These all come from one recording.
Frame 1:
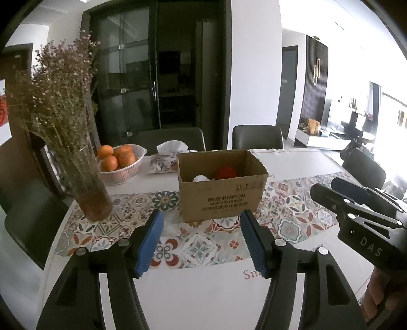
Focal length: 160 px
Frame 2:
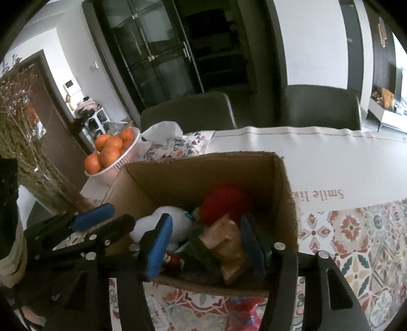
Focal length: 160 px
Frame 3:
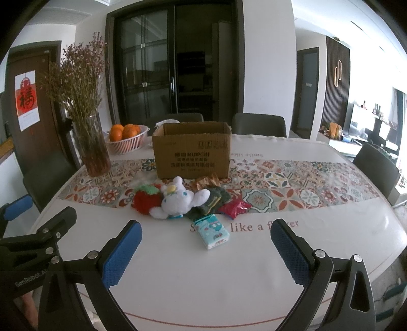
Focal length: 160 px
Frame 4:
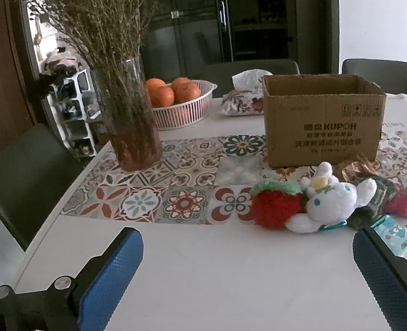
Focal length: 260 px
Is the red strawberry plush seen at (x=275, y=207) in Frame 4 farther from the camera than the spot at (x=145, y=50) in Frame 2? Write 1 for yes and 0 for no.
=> 0
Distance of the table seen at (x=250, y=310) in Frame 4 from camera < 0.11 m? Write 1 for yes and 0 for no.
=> 0
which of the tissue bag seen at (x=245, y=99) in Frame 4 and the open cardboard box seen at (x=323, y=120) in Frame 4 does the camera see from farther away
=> tissue bag
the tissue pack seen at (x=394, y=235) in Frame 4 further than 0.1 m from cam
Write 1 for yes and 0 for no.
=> 1
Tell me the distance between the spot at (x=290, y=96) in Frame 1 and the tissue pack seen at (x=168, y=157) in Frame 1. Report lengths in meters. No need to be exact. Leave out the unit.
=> 3.1
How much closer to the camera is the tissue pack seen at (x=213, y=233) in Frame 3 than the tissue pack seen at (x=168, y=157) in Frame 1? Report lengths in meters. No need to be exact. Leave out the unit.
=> 0.3
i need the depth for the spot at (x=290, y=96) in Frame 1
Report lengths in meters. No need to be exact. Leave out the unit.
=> 2.5
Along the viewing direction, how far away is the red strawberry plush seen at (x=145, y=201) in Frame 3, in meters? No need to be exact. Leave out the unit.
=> 0.4
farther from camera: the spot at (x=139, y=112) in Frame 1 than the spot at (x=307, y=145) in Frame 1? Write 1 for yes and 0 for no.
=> 0
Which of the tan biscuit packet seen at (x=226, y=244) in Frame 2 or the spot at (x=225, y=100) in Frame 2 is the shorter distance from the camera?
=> tan biscuit packet seen at (x=226, y=244) in Frame 2
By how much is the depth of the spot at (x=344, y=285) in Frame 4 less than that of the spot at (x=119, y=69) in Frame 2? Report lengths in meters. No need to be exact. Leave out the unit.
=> 0.9
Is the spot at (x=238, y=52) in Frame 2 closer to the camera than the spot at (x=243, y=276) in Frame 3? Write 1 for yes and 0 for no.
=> 0
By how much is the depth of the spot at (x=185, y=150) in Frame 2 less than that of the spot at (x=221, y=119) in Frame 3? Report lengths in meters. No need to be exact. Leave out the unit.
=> 1.5
